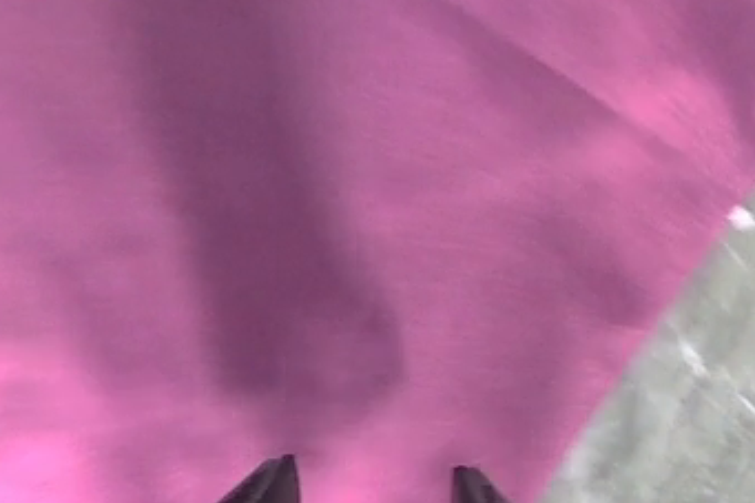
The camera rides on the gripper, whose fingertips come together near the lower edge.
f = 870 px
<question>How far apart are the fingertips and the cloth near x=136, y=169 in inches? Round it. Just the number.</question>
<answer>3</answer>
